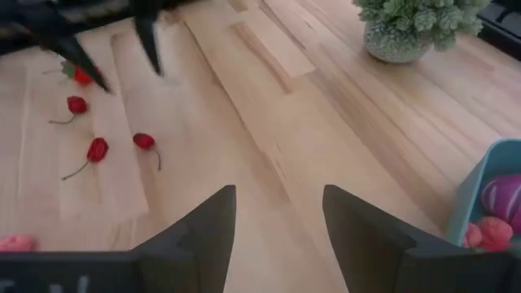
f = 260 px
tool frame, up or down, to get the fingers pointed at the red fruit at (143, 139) down
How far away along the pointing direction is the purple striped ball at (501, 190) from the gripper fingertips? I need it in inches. 4.2
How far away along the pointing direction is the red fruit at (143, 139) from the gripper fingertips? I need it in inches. 8.1
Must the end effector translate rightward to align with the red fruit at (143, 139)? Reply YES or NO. NO.
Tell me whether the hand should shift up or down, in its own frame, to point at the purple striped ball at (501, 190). down
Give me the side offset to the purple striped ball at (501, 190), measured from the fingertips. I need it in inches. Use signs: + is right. +8.0
